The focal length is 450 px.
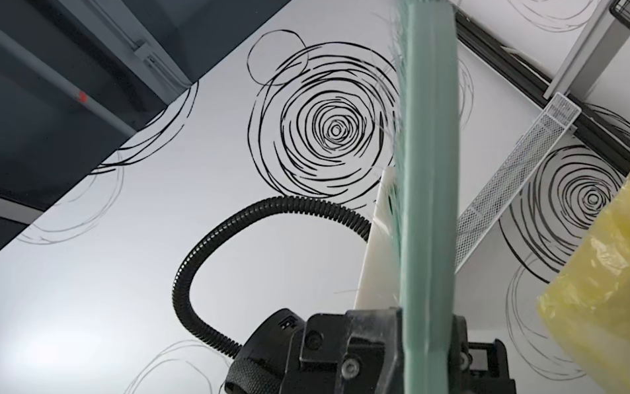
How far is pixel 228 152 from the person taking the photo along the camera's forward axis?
868 millimetres

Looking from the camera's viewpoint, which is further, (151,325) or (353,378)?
(151,325)

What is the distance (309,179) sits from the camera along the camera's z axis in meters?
0.82

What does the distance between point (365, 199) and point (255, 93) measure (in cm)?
29.1

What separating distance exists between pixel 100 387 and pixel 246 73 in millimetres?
540

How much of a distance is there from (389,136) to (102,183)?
51.8cm

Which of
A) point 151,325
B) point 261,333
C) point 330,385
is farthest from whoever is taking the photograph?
point 151,325

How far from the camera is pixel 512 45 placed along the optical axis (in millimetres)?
770

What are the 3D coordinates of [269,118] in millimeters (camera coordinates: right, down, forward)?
(-75, -139, 867)

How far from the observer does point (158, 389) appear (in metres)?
0.79

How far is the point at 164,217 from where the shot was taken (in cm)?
86.3

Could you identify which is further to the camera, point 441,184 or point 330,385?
point 330,385

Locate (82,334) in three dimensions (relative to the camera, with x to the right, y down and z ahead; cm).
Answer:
(-35.2, 20.1, 83.9)

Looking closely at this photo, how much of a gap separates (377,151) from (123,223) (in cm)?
45.4

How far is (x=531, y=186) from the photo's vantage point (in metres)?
0.75

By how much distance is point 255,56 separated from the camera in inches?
35.76

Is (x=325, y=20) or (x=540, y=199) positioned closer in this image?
(x=540, y=199)

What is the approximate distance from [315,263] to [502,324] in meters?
0.33

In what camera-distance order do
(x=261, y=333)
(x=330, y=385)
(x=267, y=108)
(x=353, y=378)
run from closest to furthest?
(x=353, y=378) → (x=330, y=385) → (x=261, y=333) → (x=267, y=108)

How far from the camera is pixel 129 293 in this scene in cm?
84.1

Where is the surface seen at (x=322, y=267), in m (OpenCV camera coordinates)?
(0.020, 0.108, 0.770)

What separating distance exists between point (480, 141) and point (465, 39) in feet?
0.65

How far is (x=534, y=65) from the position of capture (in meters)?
0.75
